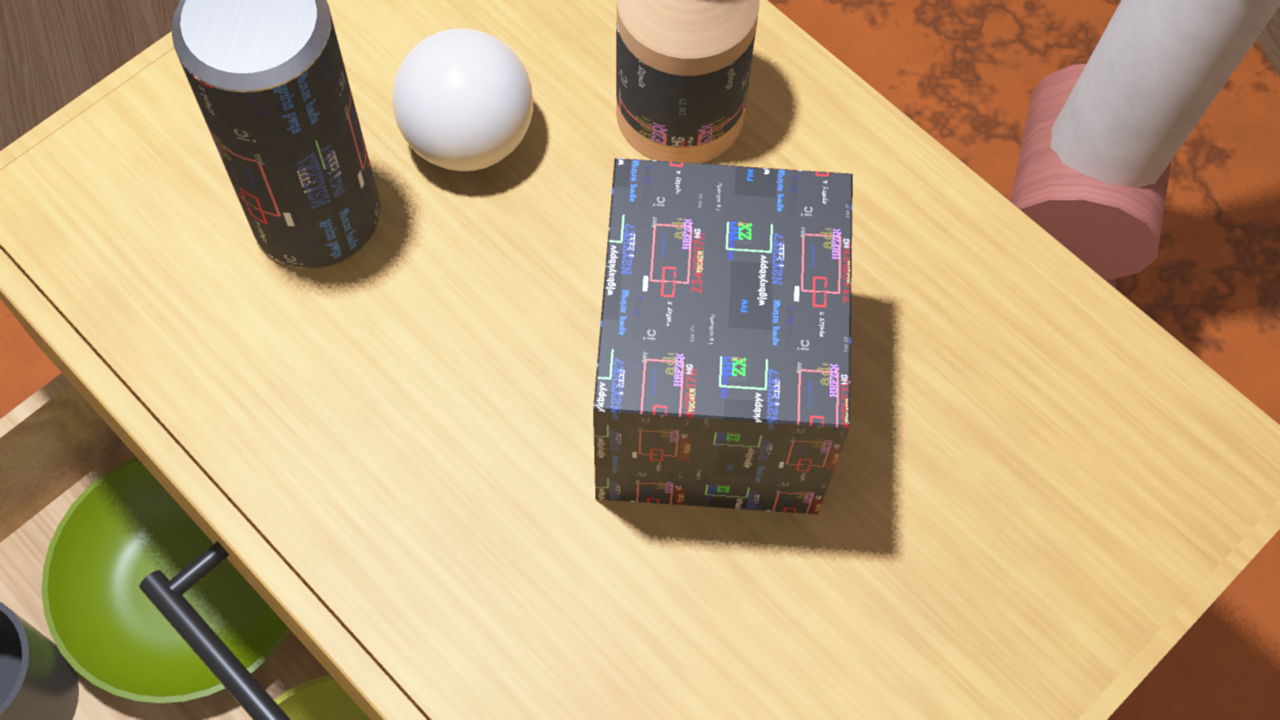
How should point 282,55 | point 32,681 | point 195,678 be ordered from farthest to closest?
point 195,678 > point 32,681 > point 282,55

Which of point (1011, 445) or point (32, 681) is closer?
point (1011, 445)

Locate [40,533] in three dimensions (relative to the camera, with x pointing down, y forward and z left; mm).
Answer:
(92, 837, 318)

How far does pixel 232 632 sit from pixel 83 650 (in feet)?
0.238

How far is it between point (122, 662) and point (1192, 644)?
61.7 centimetres

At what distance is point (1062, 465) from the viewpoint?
609 millimetres

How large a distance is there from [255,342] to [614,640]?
0.610 feet

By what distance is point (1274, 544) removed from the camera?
983mm

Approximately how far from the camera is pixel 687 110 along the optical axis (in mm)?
623

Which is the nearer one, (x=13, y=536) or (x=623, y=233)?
(x=623, y=233)

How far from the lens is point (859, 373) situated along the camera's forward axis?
0.623m

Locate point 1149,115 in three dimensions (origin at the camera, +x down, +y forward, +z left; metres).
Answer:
(-0.121, 0.780, -0.252)

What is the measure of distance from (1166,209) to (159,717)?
72.4 centimetres

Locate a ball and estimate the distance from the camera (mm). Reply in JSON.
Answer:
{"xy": [462, 99], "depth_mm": 611}

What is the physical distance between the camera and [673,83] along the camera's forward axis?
607mm

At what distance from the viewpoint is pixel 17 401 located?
3.308 feet

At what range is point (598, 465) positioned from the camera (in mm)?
565

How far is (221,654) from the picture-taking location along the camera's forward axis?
632 mm
